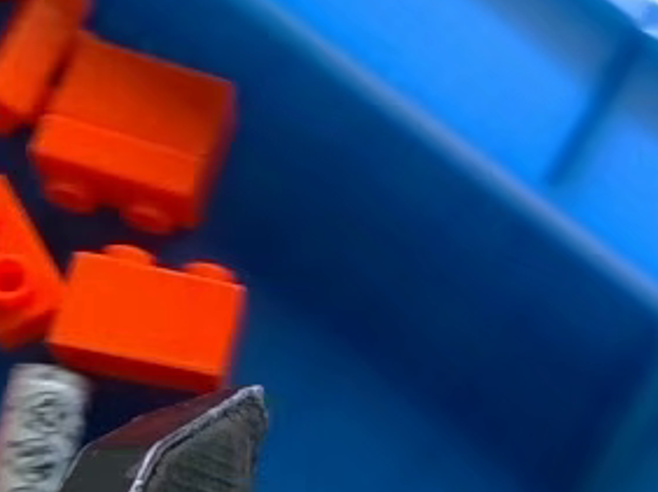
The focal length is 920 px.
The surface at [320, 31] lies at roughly 21.1 cm from the camera.
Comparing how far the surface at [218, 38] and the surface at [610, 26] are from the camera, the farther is the surface at [218, 38].
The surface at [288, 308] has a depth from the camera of 18.8 cm.
